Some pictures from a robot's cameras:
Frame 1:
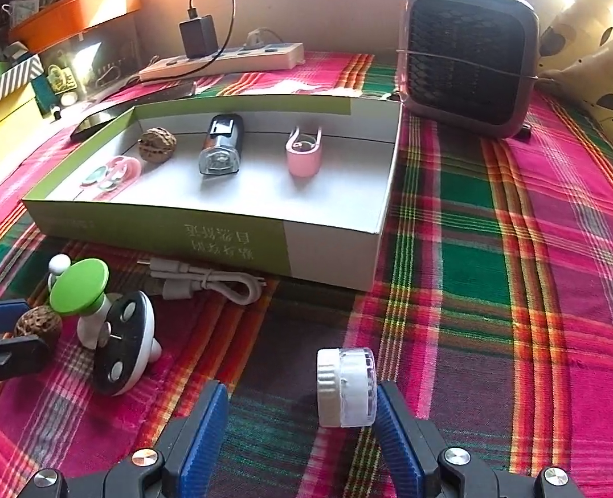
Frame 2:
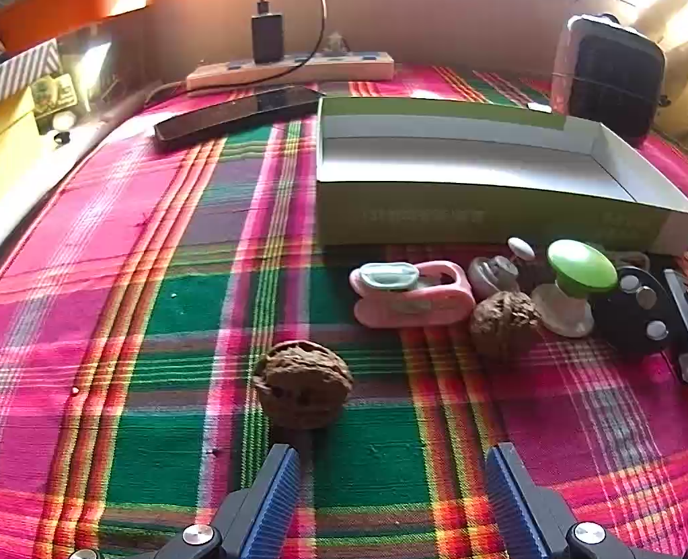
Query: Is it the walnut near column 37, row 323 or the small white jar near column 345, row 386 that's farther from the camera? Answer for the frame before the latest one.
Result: walnut
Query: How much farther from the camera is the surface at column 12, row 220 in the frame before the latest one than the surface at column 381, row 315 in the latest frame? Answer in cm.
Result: 8.2
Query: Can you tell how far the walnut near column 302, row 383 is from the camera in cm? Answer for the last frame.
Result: 12.0
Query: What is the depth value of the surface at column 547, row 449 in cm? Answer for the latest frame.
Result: 12.3
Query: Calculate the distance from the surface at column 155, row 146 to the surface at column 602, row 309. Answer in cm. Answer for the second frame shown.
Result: 35.7
